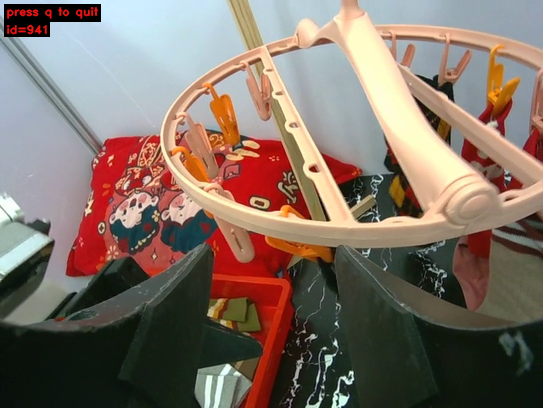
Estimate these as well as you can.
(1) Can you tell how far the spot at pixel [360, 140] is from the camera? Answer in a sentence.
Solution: The spot at pixel [360, 140] appears at a camera distance of 0.740 m.
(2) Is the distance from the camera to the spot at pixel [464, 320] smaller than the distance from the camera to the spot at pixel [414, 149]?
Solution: yes
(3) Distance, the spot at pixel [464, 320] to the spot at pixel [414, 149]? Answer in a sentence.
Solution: The direct distance between the spot at pixel [464, 320] and the spot at pixel [414, 149] works out to 0.137 m.
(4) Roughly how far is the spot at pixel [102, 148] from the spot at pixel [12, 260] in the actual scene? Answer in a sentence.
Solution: As the crow flies, the spot at pixel [102, 148] to the spot at pixel [12, 260] is 0.905 m.
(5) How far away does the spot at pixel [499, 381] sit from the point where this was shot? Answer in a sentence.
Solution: In this image, the depth of the spot at pixel [499, 381] is roughly 0.044 m.
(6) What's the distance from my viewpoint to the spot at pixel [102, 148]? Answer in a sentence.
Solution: From where the picture was taken, the spot at pixel [102, 148] is about 0.958 m away.
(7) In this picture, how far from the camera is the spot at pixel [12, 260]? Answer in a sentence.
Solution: In camera coordinates, the spot at pixel [12, 260] has a depth of 0.158 m.
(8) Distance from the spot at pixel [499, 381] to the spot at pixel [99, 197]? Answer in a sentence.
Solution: The direct distance between the spot at pixel [99, 197] and the spot at pixel [499, 381] works out to 0.933 m.
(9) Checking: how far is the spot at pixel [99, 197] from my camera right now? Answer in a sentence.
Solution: The z-distance from the camera to the spot at pixel [99, 197] is 0.844 m.
